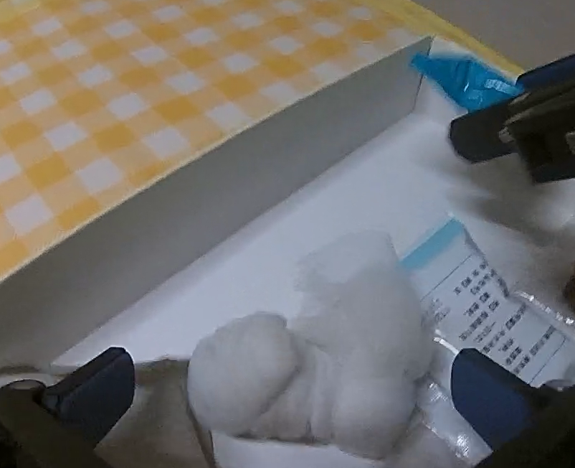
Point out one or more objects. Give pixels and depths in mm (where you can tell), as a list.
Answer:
- white cotton wad (323, 353): 157 mm
- shallow white box (237, 166): 210 mm
- clear labelled packet (488, 303)

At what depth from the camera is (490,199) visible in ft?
0.84

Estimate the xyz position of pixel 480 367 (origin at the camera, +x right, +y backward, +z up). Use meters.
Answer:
(0.048, -0.126, -0.034)

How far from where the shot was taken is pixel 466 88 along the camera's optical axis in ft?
0.62

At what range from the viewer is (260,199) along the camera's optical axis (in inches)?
9.08

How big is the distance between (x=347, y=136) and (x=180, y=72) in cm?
11.7

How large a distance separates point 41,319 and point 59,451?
11.1 cm

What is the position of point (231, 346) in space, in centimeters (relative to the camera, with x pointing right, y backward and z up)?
(-1.6, -15.2, -3.2)

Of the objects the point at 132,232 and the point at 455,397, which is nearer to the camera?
the point at 455,397

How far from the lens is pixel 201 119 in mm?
282

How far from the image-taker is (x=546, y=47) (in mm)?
380

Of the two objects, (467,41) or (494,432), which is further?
(467,41)

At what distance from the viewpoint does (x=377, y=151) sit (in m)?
0.27

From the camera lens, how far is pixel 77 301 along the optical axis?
0.18 m

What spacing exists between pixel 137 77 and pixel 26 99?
68mm

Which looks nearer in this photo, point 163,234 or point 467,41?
point 163,234

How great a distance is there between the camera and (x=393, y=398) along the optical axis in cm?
15.7

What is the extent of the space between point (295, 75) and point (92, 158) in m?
0.13
